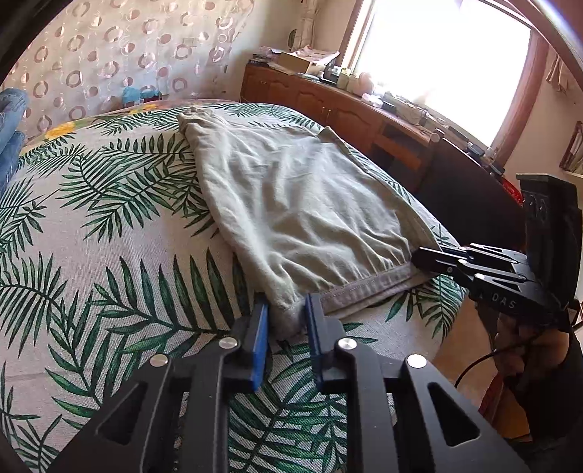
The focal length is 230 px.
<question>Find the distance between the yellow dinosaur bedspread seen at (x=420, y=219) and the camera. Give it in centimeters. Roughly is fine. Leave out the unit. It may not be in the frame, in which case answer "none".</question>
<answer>none</answer>
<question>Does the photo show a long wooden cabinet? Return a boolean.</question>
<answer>True</answer>
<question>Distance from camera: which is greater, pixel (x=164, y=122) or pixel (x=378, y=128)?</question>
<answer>pixel (x=378, y=128)</answer>
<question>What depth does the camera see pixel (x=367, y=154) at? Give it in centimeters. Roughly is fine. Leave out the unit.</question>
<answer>125</answer>
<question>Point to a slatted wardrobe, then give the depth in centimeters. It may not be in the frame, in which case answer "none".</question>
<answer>none</answer>
